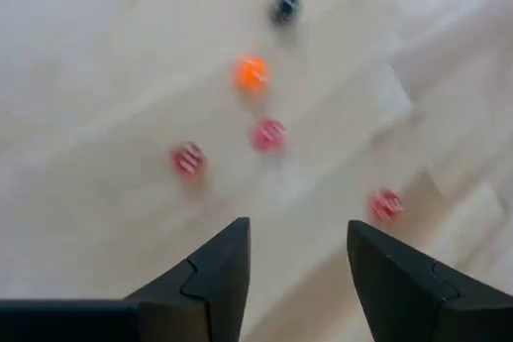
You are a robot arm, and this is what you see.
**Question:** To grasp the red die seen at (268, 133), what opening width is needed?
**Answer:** It measures about 0.8 inches.

